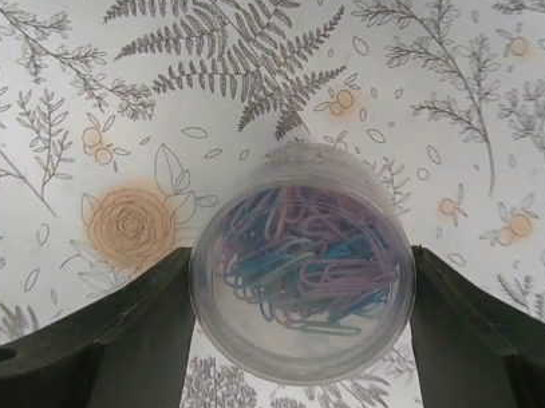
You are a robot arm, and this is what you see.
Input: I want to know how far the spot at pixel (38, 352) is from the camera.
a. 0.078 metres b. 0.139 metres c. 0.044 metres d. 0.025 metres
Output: a.
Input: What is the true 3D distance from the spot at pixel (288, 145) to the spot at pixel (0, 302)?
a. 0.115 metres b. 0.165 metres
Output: b.
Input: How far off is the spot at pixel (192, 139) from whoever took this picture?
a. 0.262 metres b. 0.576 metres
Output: a.
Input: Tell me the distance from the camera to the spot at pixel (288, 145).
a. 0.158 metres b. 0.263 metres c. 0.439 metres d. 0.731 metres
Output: b.
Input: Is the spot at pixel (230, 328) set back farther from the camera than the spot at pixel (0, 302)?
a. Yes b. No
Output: b.
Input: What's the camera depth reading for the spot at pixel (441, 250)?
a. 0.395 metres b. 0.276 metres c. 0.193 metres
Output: b.
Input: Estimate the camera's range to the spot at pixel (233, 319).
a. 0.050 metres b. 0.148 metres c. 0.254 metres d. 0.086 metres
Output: b.
